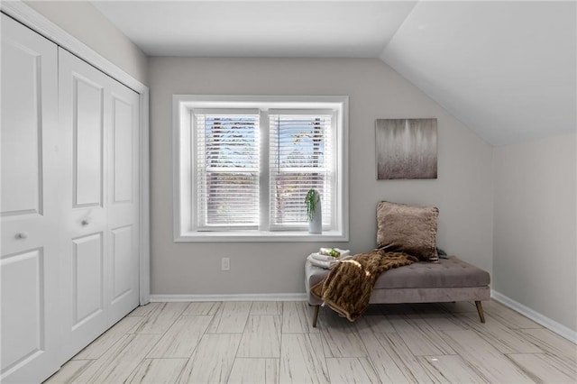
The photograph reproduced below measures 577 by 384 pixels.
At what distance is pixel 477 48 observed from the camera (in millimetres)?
2488

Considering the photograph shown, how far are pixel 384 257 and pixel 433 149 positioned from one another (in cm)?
123

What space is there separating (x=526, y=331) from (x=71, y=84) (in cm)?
373

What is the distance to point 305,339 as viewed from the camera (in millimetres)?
2592

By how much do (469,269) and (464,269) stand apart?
0.13ft

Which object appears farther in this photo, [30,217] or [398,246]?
[398,246]

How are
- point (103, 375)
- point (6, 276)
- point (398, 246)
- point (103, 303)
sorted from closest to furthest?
point (6, 276), point (103, 375), point (103, 303), point (398, 246)

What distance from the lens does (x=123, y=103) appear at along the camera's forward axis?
118 inches

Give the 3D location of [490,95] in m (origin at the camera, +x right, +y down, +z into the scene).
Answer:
(1.64, -0.79, 2.84)

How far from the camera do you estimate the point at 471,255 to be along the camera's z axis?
352 centimetres

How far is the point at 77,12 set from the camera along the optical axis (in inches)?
91.1

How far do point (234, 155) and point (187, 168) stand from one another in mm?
511

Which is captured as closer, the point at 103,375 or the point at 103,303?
the point at 103,375

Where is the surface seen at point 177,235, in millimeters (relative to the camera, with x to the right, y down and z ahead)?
(-1094, 430, 3438)

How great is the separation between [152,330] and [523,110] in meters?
3.39

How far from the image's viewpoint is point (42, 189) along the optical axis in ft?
6.56

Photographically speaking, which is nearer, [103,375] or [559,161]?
[103,375]

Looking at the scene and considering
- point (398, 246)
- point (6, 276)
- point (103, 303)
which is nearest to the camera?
point (6, 276)

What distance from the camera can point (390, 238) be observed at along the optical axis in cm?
326

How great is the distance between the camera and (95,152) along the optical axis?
100 inches

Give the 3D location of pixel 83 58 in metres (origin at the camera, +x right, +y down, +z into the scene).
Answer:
(-1.40, -0.91, 2.38)

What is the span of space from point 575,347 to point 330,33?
117 inches

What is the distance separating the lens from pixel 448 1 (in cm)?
227
